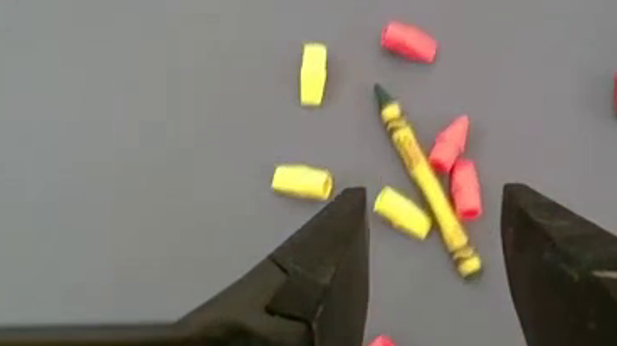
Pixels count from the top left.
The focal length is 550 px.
Can you tell how much farther the camera is from point x=180, y=39 than from point x=518, y=296? Tell me briefly.
Answer:
Around 16.4 cm deeper.
Range to point x=347, y=68? Answer in a sentence.
Answer:
I'd estimate 24.6 cm.
Camera-to-point x=342, y=125 range? Answer in a sentence.
Answer:
It's about 24.0 cm away.
how far away is point x=125, y=220 from the camera in this shot
Tell me briefly.
Answer:
Estimated at 24.0 cm.
